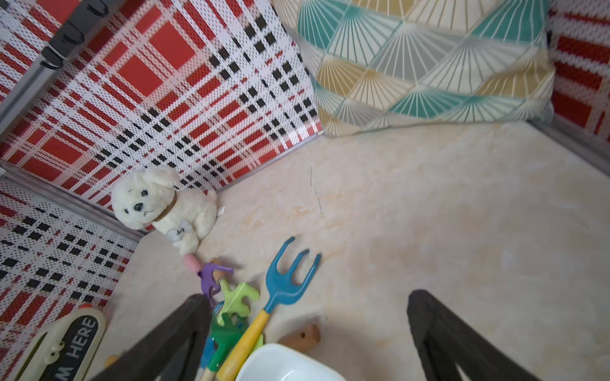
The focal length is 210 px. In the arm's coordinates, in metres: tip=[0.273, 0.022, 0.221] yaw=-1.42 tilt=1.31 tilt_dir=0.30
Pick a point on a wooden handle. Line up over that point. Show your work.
Wooden handle: pixel (301, 340)
Going straight down, the gripper lands at: (410, 377)
Error right in the picture ~ -0.115 m
Error up in the picture ~ 0.037 m
Picture right, in the arm's axes = (cos(yaw), sin(yaw)) = (cos(-1.42), sin(-1.42)) = (0.150, -0.989)
Picture up, in the arm's axes = (-sin(yaw), cos(yaw)) = (0.989, 0.150)
Move = error right * picture right + error up * picture up = -0.115 * (0.150, -0.989) + 0.037 * (0.989, 0.150) = (0.019, 0.119) m
New position = tip + move = (0.273, 0.022) + (0.019, 0.119) = (0.292, 0.141) m
Distance to move = sqrt(0.019**2 + 0.119**2) = 0.121 m
Lined up before the move (within 0.02 m)? 0.121 >= 0.02, so no
